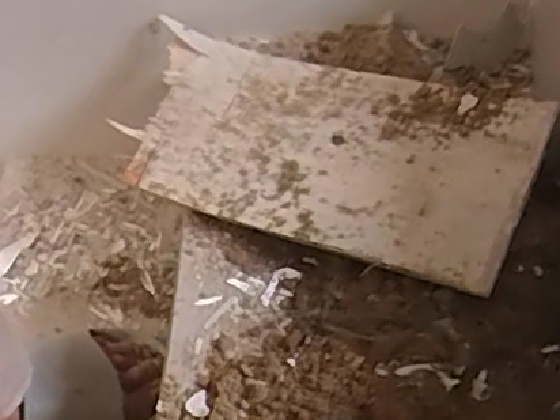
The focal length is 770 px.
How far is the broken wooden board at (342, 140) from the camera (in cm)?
58.1
